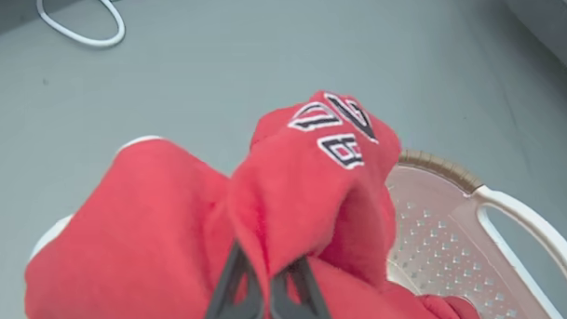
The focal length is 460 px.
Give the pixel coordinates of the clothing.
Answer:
(130, 294)

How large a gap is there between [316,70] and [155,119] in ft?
0.627

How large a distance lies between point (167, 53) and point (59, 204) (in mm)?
219

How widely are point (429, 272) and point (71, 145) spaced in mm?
391

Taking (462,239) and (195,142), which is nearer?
(462,239)

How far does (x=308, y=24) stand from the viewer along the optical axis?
57.9 cm

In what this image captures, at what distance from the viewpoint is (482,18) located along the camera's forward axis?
58.0cm

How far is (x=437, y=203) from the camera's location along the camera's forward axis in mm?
315

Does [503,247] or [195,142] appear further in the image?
[195,142]

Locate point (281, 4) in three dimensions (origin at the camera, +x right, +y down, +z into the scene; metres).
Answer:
(-0.002, -0.194, 0.598)

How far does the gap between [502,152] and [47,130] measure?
494 mm

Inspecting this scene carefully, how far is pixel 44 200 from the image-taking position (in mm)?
465

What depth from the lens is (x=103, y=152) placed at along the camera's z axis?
0.493 meters

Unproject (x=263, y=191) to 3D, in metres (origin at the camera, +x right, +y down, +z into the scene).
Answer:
(-0.004, 0.007, 0.098)

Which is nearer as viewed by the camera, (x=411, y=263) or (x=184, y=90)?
(x=411, y=263)

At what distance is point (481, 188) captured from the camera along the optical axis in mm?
285

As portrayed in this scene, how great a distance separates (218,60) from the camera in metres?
0.554

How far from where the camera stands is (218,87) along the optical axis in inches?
21.01
